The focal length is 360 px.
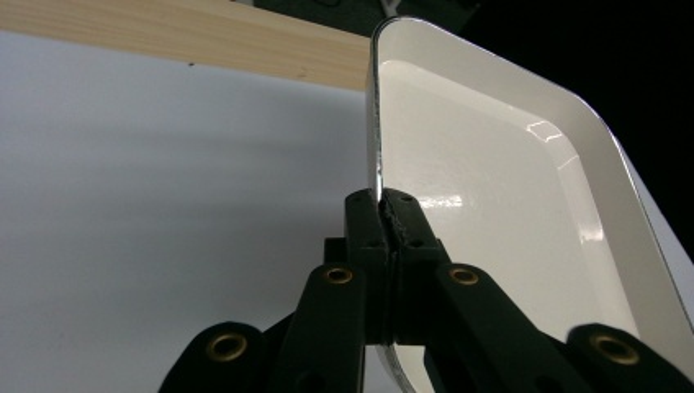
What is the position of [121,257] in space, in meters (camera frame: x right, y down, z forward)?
(-0.105, 0.029, 0.165)

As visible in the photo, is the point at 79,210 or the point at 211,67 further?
the point at 211,67

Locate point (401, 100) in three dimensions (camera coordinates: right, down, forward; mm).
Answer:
(27, -48, 179)

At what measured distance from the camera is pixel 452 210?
0.166 meters

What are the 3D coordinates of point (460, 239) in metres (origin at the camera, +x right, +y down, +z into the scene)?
(0.052, 0.020, 0.162)

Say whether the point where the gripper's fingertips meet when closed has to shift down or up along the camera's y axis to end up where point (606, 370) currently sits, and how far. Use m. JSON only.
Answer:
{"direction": "down", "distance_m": 0.017}

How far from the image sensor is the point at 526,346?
0.169ft

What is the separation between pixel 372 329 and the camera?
0.078 m

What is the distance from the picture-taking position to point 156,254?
0.173 metres

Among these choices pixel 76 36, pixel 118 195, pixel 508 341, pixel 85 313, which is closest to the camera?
pixel 508 341

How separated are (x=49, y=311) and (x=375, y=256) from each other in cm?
14.9

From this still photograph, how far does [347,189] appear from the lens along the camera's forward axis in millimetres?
248

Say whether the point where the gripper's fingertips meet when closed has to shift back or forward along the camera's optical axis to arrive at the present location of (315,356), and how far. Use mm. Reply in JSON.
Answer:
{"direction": "back", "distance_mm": 63}

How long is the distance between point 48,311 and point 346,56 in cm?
27.9

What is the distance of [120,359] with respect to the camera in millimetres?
149

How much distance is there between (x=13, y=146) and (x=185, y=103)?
83mm

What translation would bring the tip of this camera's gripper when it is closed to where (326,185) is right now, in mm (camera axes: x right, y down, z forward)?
(-23, -15, 126)

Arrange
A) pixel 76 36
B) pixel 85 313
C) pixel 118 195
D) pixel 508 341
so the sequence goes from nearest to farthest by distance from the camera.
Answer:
pixel 508 341 < pixel 85 313 < pixel 118 195 < pixel 76 36

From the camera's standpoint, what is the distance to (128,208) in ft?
0.576

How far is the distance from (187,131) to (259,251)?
8.2cm

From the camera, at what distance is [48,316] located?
0.472ft

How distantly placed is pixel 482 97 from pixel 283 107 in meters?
0.131

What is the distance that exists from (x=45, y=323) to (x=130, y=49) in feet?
0.522

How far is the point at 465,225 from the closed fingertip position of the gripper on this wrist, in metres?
0.070

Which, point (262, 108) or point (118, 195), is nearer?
point (118, 195)

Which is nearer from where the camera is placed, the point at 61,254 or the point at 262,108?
the point at 61,254

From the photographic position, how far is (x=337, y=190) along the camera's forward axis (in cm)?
24.2
